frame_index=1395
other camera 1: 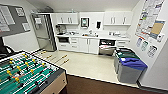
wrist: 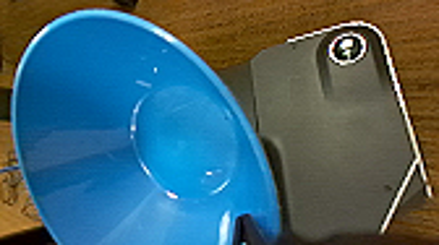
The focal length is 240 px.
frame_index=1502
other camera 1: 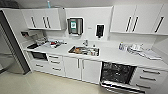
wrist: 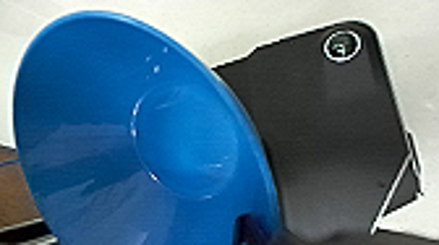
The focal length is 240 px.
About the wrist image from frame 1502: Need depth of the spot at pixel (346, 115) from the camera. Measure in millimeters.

385 mm

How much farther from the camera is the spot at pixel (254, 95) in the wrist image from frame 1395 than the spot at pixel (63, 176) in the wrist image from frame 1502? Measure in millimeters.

291 mm

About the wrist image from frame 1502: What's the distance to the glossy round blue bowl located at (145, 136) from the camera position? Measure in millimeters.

192 mm

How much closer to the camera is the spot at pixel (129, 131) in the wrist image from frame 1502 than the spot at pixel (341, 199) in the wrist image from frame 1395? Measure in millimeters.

175 mm

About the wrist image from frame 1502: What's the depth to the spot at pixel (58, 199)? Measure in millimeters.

184 mm

